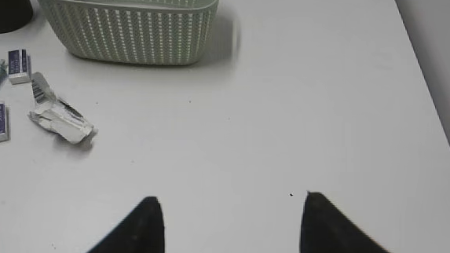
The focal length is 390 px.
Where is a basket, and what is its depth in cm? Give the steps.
Position in the image: (128, 17)
Opposite edges: (46, 18), (214, 18)
Size in pixels = 214 - 46 = 168 px
Physical size ~ 18.5 cm
Distance from the camera = focal length * physical size / size in pixels = 390 * 18.5 / 168 = 42.9 cm
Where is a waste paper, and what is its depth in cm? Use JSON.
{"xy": [61, 116], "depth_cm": 40.7}
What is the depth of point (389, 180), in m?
0.414
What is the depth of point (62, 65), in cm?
47.1
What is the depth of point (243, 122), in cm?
44.3
